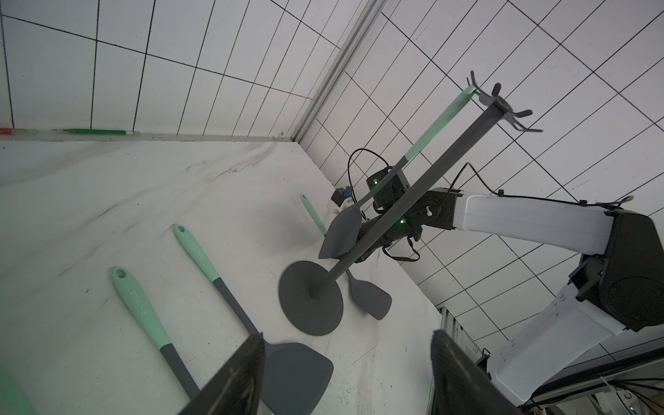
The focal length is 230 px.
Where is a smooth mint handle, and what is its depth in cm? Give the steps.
Position in the image: (128, 287)
Endpoints: (115, 266), (164, 345)
Size in pixels = √((164 - 115)² + (345 - 266)²) = 93 px
Physical size ≈ 10.8 cm
Depth = focal length · physical size / size in pixels = 230 · 10.8 / 93 = 26.7 cm
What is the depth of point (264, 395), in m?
0.293
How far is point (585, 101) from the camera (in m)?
0.486
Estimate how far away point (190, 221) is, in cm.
38.2
